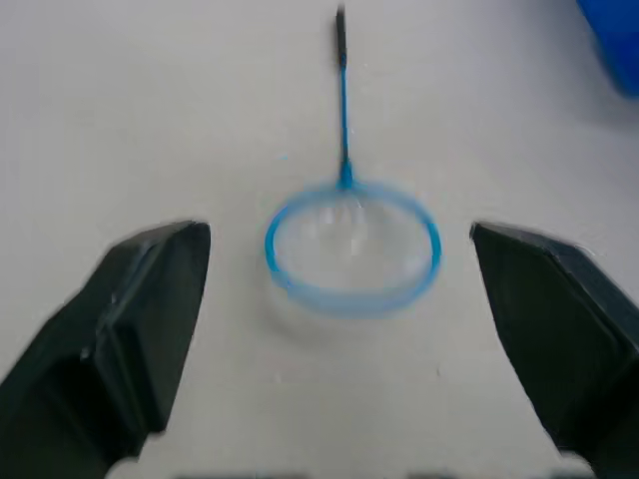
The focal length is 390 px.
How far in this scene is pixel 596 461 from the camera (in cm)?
6.1

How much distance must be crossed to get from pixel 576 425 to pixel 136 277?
0.251 ft

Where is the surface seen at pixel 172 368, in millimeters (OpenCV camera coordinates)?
(-27, 25, 74)

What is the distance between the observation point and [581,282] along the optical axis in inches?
2.48

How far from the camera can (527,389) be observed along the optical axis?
0.077 m

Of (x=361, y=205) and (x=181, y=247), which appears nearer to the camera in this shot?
(x=181, y=247)

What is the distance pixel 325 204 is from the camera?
17.6 centimetres

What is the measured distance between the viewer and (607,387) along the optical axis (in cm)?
5.8

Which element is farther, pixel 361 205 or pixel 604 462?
pixel 361 205

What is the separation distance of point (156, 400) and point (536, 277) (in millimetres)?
71

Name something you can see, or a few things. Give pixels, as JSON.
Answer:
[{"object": "net", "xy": [351, 248]}]

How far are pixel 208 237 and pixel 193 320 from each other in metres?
0.021

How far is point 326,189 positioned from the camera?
181 millimetres

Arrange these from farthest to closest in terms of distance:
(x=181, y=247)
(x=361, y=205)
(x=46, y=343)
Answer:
(x=361, y=205) > (x=181, y=247) > (x=46, y=343)

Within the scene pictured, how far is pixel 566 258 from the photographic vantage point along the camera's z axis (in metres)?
0.067

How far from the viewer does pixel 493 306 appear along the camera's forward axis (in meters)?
0.089

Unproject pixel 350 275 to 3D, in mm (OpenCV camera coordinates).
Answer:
(14, 16, 160)

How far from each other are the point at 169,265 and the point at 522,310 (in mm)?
68
